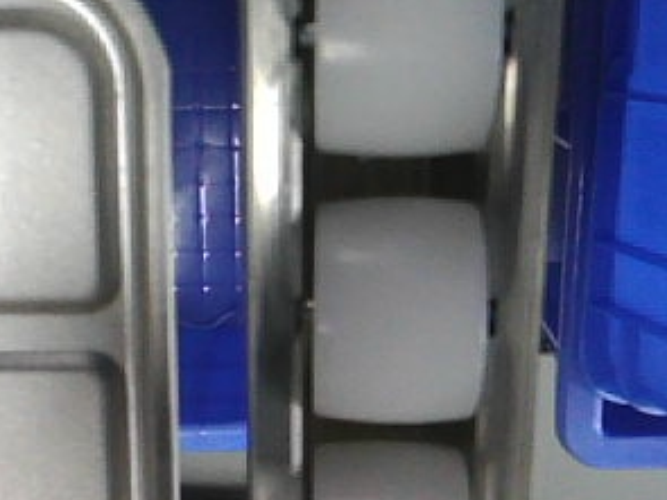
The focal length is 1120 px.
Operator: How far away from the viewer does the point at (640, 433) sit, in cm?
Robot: About 57.6 cm from the camera.
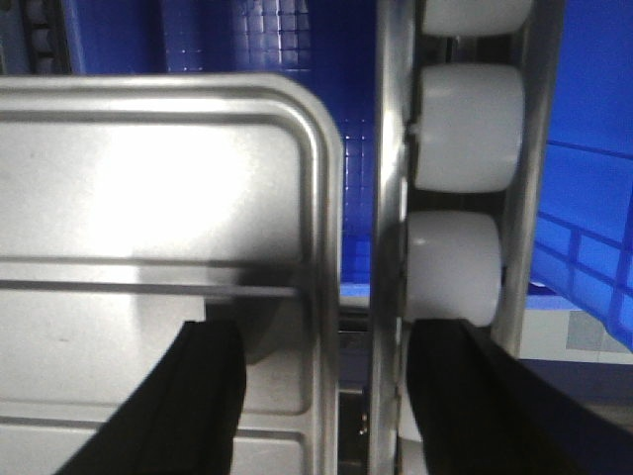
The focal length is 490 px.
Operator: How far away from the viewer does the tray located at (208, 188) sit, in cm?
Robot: About 11.7 cm from the camera.
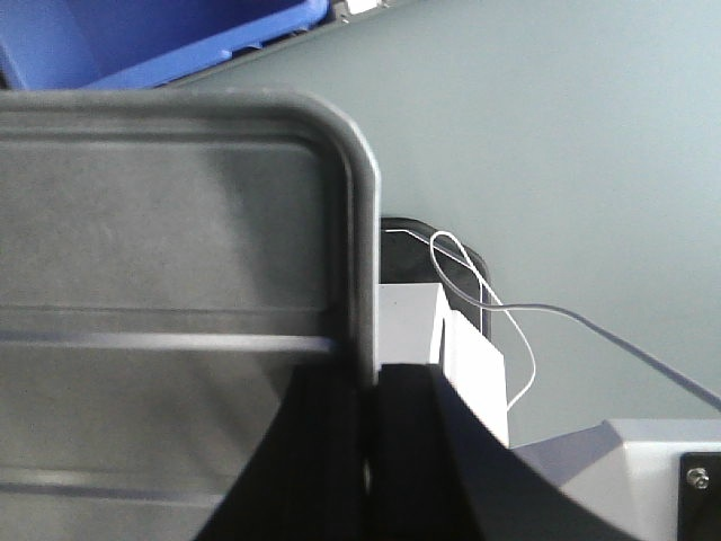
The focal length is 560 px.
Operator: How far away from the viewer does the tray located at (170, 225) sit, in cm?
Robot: About 11.0 cm from the camera.
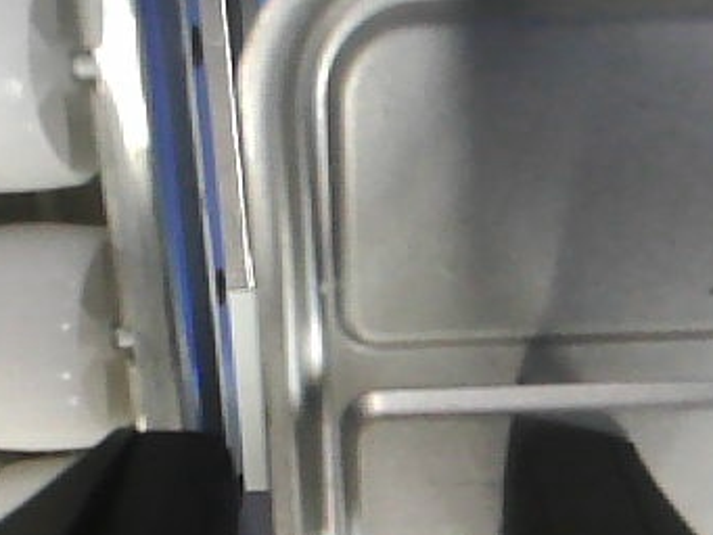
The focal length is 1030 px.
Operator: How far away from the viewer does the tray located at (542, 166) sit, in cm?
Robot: About 11.2 cm from the camera.
